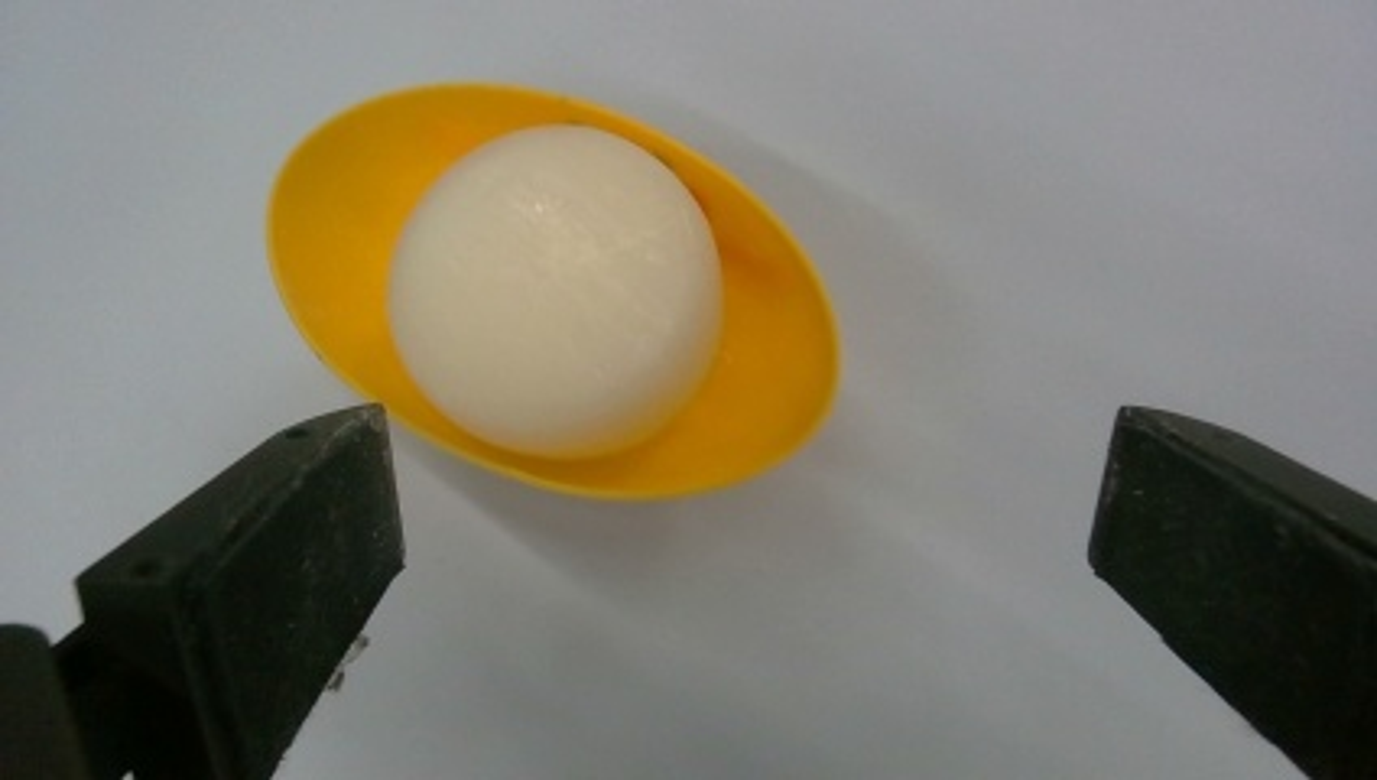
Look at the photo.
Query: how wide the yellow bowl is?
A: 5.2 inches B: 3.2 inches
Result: B
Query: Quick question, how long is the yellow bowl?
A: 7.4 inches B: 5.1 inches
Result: B
